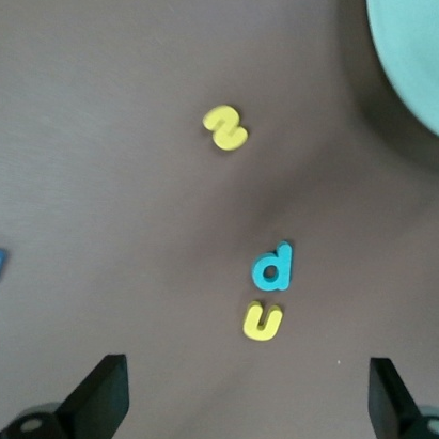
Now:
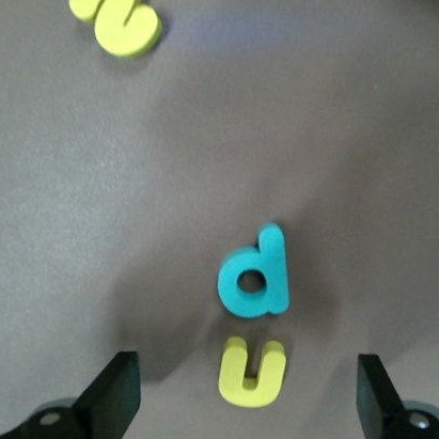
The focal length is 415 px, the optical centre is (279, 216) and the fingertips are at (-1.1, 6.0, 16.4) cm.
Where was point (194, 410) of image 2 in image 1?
[225, 341]
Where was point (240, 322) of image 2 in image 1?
[261, 292]
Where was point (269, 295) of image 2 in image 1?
[279, 279]
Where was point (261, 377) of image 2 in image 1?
[267, 323]
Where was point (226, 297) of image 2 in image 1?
[256, 279]
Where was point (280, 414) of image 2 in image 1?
[274, 345]
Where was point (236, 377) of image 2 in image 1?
[254, 322]
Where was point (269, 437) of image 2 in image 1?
[265, 358]
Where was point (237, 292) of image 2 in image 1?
[262, 276]
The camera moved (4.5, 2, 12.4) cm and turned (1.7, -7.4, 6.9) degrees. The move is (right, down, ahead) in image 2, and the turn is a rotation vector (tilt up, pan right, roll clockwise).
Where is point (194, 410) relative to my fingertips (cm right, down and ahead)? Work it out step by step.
Same point in image 1: (225, 341)
Lens distortion: small
Corrected for the turn = (225, 341) rotated by (-1.7, 7.4, -6.9) degrees = (295, 356)
Disparity in x = 295 − 194 = 101 px
Pixels from centre = 295 − 279 = 16 px
Depth = (focal length × move right − pixels from centre × move ahead) ÷ disparity = (415 × 4.5 − 16 × 12.4) ÷ 101 = (1867.5 − 198.4) ÷ 101 = 1669.1 ÷ 101 = 16.5 cm
Right of the camera = (x − centre x) × depth ÷ focal length = (194 − 279) × 16.5 ÷ 415 = -3.4 cm
Down from the camera = (y − centre y) × depth ÷ focal length = (410 − 216) × 16.5 ÷ 415 = 7.7 cm
From the fingertips = (right, down, depth) − fingertips = (-3.4, 7.7, 16.5) − (-1.1, 6.0, 16.4) = (-2.3, 1.7, 0.1) cm
Would the fingertips close on that exact spot? maybe
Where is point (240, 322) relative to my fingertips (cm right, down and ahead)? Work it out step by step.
Same point in image 1: (261, 292)
Lens distortion: small
Corrected for the turn = (261, 292) rotated by (-1.7, 7.4, -6.9) degrees = (325, 304)
Disparity in x = 325 − 240 = 85 px
Pixels from centre = 325 − 279 = 46 px
Depth = (focal length × move right − pixels from centre × move ahead) ÷ disparity = (415 × 4.5 − 46 × 12.4) ÷ 85 = (1867.5 − 570.4) ÷ 85 = 1297.1 ÷ 85 = 15.3 cm
Right of the camera = (x − centre x) × depth ÷ focal length = (240 − 279) × 15.3 ÷ 415 = -1.4 cm
Down from the camera = (y − centre y) × depth ÷ focal length = (322 − 216) × 15.3 ÷ 415 = 3.9 cm
From the fingertips = (right, down, depth) − fingertips = (-1.4, 3.9, 15.3) − (-1.1, 6.0, 16.4) = (-0.3, -2.1, -1.1) cm
Would the fingertips close on that exact spot? no
